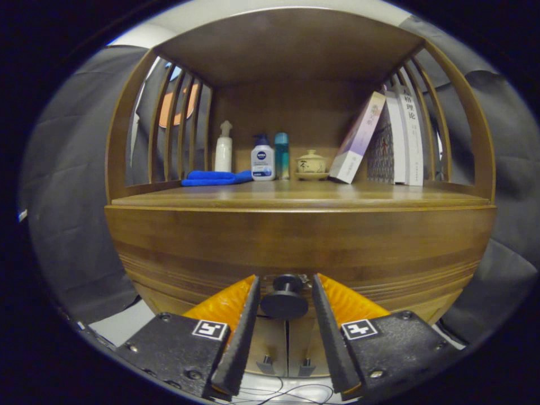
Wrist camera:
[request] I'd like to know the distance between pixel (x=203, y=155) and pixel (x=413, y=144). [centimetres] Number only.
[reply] 53.3
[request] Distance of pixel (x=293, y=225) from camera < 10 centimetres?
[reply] no
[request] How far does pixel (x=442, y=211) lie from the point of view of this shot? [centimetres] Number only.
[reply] 11.1
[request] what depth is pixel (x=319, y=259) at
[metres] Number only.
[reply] 0.136
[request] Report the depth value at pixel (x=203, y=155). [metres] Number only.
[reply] 0.492
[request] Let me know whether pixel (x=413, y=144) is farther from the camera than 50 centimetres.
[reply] no
